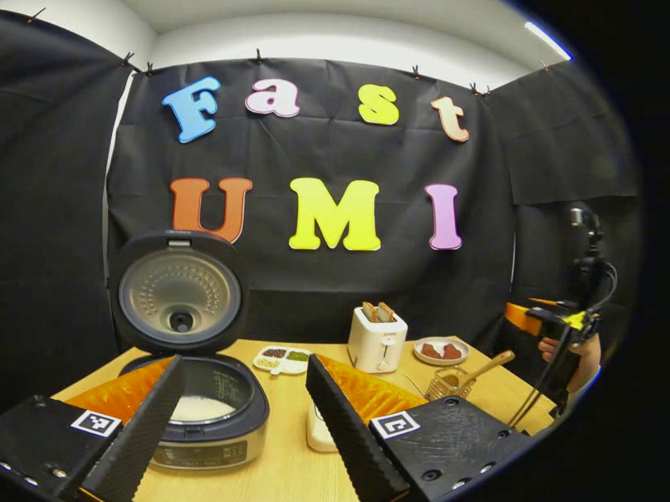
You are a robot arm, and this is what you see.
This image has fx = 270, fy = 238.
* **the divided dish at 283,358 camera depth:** 68.0 centimetres
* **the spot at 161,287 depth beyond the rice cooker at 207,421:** 11.3 centimetres
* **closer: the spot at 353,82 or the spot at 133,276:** the spot at 133,276
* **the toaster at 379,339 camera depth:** 61.2 centimetres
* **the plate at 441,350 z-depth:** 75.5 centimetres
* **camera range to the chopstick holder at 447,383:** 43.2 centimetres
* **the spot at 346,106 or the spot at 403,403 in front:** the spot at 403,403
